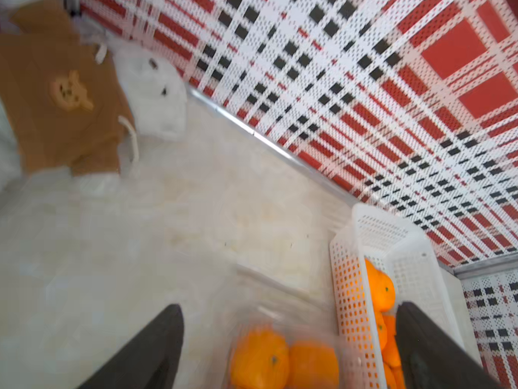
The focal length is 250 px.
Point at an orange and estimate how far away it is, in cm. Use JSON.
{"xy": [259, 363], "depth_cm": 29.3}
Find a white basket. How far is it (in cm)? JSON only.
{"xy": [381, 237], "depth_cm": 56.9}
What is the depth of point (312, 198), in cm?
56.1
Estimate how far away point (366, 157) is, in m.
0.60
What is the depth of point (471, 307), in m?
0.80
